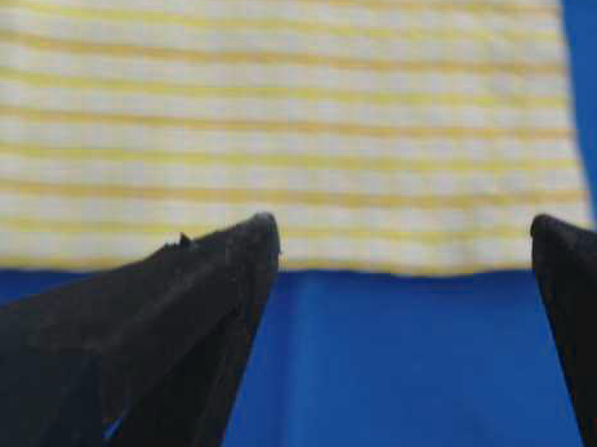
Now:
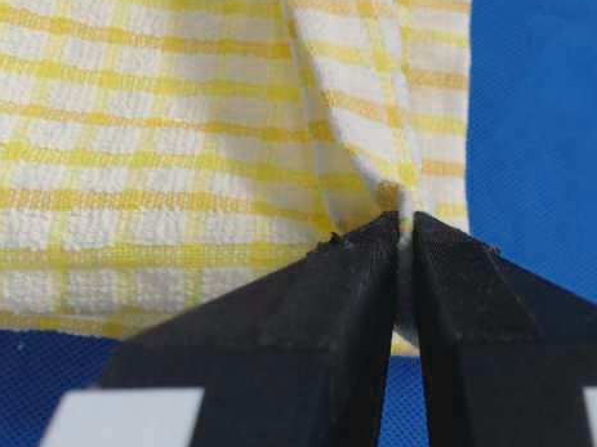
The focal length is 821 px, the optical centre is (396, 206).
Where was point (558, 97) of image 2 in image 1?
[594, 66]
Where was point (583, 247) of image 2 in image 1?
out of view
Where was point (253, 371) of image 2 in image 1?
on the gripper
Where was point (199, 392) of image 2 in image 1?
on the gripper
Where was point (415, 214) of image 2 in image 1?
moved
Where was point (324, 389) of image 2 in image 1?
on the gripper
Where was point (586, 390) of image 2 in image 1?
on the gripper
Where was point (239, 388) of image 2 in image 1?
on the gripper
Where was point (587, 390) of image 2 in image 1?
on the gripper
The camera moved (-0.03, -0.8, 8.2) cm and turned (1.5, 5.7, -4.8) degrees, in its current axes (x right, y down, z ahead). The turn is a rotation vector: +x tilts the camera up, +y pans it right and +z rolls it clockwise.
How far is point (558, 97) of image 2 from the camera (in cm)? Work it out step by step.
Match in image 1: (594, 66)
Lens distortion: small
Corrected for the turn = (594, 66) rotated by (-1.5, -5.7, 4.8) degrees = (519, 104)
Shift in x = 519 − 558 = -39 px
Pixels from centre = 519 − 396 = 123 px
Depth = (focal length × move right − pixels from centre × move ahead) / shift = (821 × (-0.03) − 123 × 8.2) / (-39) = (-24.63 − 1008.6) / (-39) = -1033.23 / (-39) = 26.5 cm
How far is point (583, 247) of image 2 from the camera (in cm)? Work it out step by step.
Match in image 1: out of view, so can't triangulate
Depth by eye ≈ 24.7 cm
